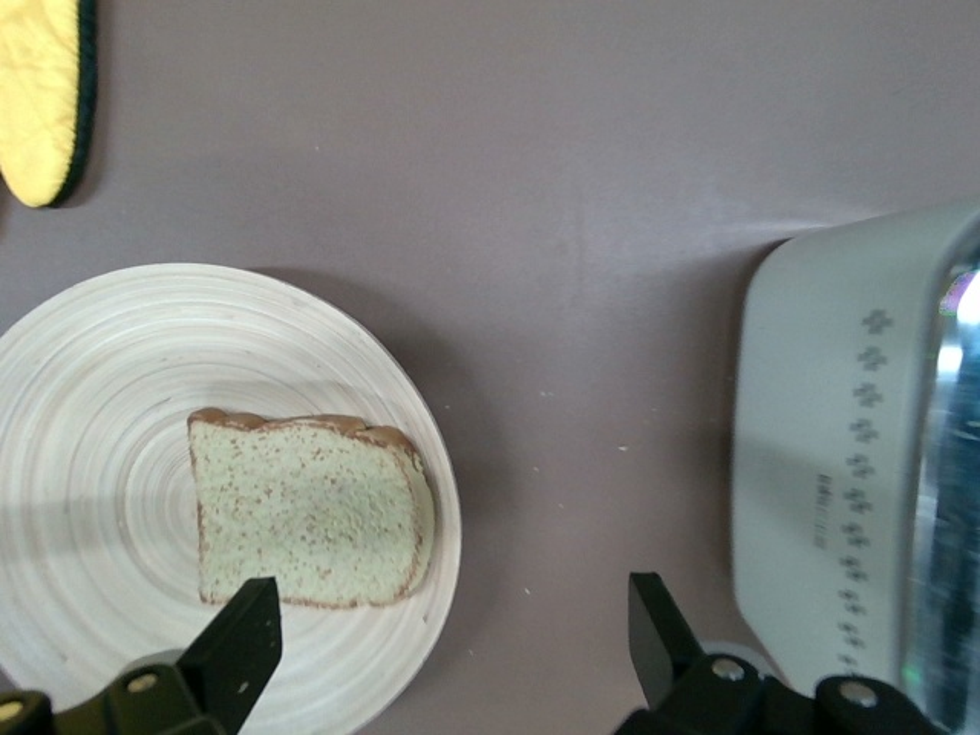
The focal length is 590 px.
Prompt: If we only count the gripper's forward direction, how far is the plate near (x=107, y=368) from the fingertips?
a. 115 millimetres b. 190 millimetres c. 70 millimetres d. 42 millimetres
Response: b.

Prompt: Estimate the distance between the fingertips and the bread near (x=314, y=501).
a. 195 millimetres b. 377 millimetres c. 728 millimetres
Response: a.

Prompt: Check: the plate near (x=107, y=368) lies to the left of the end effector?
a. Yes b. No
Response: a.

